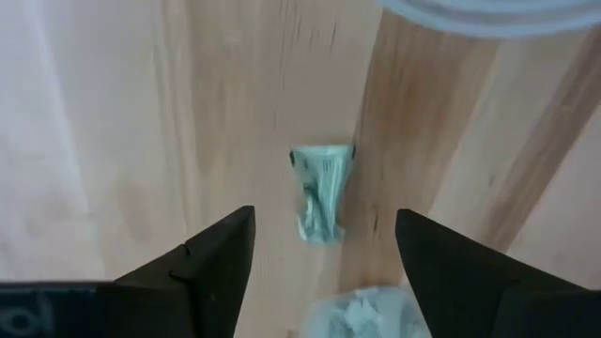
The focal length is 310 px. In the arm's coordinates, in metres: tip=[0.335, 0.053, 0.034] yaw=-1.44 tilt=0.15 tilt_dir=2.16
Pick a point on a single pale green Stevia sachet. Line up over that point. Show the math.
Single pale green Stevia sachet: pixel (319, 191)
Going straight down, the gripper lands at: (335, 181)
Offset right in the image ≈ -0.008 m
Offset up in the image ≈ -0.006 m
Image right, in the arm's axes = (cos(yaw), sin(yaw)) = (cos(-1.44), sin(-1.44)) = (0.130, -0.991)
Image up, in the arm's axes = (-sin(yaw), cos(yaw)) = (0.991, 0.130)
Move = offset right × image right + offset up × image up = -0.008 × (0.130, -0.991) + (-0.006) × (0.991, 0.130) = (-0.007, 0.007) m
New position = tip + move = (0.335, 0.053) + (-0.007, 0.007) = (0.328, 0.060) m
Length of the move = √((-0.007)² + 0.007²) = 0.010 m
Already lined up (within 0.02 m)? 0.010 < 0.02, so yes
